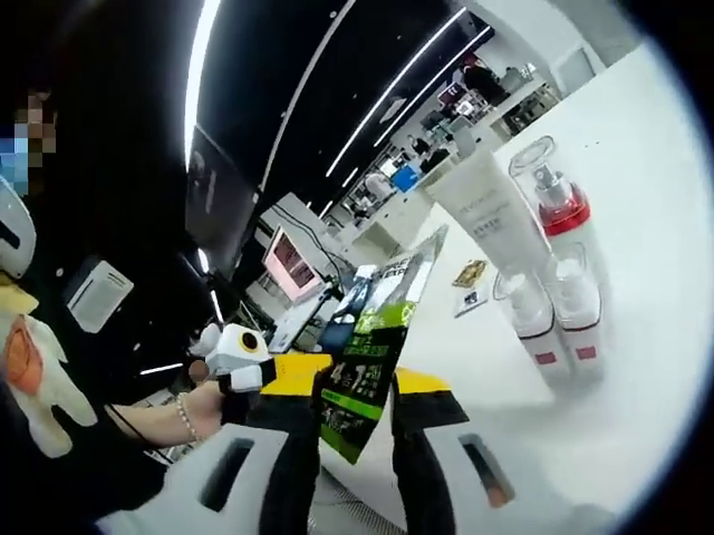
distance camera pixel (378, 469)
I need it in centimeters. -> About 20.3 centimeters from the camera.
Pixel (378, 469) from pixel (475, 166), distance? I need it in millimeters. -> Straight line: 317 millimeters.
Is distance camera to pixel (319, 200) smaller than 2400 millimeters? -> No
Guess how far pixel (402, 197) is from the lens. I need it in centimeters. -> Maybe 274.4 centimeters.
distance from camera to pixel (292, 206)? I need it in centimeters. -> About 483.7 centimeters.
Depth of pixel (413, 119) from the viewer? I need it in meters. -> About 4.746 meters.
